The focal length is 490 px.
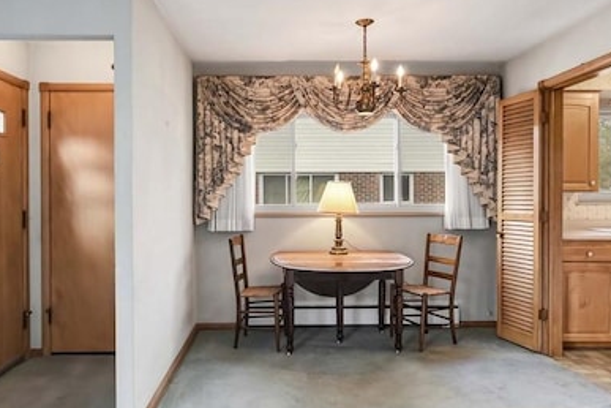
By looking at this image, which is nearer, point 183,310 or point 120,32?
point 120,32

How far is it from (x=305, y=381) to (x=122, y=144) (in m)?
1.85

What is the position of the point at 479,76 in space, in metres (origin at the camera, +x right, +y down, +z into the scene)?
(1.50, -1.10, 4.26)

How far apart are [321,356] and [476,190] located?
1.97 m

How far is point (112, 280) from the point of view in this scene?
11.8ft

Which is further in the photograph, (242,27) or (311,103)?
(311,103)

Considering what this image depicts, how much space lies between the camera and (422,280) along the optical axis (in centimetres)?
436

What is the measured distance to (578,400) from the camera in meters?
2.86

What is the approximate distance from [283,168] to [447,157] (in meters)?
1.47

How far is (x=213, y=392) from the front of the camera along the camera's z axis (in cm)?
292

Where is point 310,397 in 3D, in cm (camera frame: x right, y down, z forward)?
(2, 114, 286)

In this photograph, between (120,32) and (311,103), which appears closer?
(120,32)

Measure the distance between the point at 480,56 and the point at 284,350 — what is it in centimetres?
288

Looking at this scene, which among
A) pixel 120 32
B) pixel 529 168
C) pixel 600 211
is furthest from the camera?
pixel 600 211

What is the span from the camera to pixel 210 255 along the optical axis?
4309 mm

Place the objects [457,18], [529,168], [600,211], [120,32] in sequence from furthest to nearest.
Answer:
[600,211], [529,168], [457,18], [120,32]

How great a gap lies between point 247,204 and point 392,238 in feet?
4.37

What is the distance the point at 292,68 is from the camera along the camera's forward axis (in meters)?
4.25

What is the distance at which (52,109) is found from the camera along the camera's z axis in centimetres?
348

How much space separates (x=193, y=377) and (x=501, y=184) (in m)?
2.85

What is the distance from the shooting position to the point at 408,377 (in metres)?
3.20

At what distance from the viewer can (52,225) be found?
351 cm

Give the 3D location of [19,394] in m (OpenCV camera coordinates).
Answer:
(-1.71, 1.14, 2.87)
